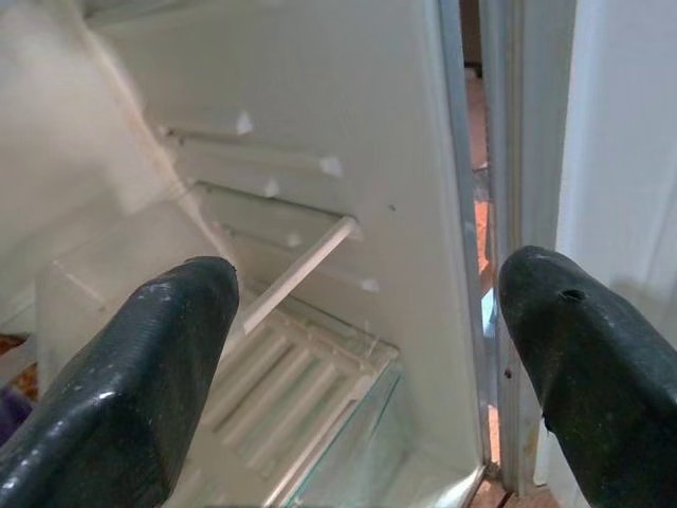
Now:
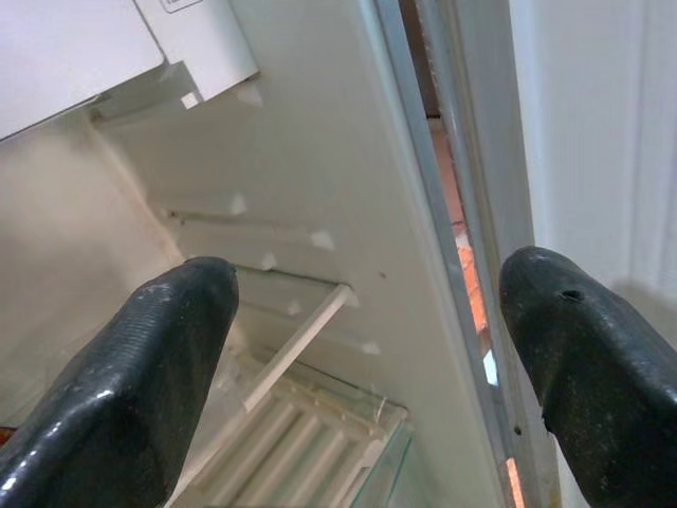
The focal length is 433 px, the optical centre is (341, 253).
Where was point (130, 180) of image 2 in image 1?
[126, 91]
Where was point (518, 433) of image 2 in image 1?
[508, 376]
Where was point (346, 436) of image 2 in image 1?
[337, 369]
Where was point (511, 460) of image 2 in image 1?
[496, 403]
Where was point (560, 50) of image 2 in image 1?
out of view
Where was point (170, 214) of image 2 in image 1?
[168, 132]
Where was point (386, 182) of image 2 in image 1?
[410, 104]
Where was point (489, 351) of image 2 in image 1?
[489, 291]
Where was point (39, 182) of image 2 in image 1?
[26, 82]
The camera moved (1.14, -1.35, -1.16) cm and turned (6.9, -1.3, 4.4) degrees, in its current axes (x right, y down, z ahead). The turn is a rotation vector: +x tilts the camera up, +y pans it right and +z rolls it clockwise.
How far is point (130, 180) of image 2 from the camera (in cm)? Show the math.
In image 1: (126, 91)
Lens distortion: small
Without the rotation = (126, 91) rotated by (-6.9, 1.3, -4.4) degrees = (136, 165)
Disparity in y = 165 - 180 = -15 px
Pixels from centre = 165 - 253 = -88 px
Depth = (focal length · move down - pixels from centre · move ahead) / disparity = (433 · (-1.35) - (-88) · (-1.16)) / (-15) = (-584.55 - 102.08) / (-15) = -686.63 / (-15) = 45.8 cm
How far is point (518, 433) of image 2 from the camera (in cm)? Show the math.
In image 1: (508, 376)
Lens distortion: small
Without the rotation = (508, 376) rotated by (-6.9, 1.3, -4.4) degrees = (538, 422)
Disparity in x = 538 - 518 = 20 px
Pixels from centre = 538 - 341 = 197 px
Depth = (focal length · move right - pixels from centre · move ahead) / disparity = (433 · 1.14 - 197 · (-1.16)) / 20 = (493.62 - (-228.52)) / 20 = 722.14 / 20 = 36.1 cm
